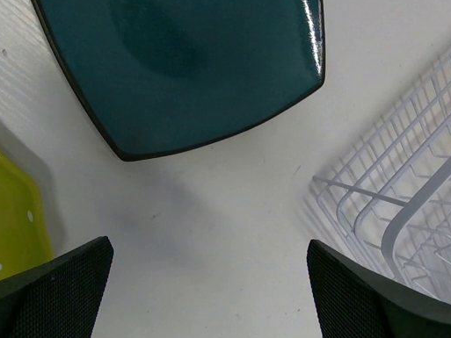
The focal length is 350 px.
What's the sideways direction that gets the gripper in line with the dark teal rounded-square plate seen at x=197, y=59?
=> left
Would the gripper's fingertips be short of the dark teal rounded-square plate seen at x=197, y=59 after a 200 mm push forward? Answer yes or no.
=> no
